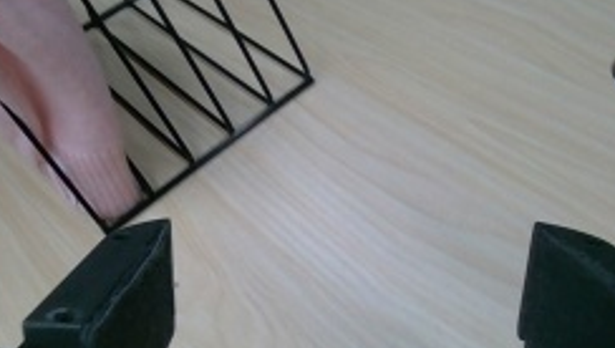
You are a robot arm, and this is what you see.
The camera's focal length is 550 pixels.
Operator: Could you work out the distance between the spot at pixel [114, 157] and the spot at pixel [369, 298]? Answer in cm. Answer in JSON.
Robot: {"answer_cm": 15.0}
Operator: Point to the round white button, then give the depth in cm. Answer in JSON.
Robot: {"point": null, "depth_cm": null}
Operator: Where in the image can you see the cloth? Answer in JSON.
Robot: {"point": [31, 51]}
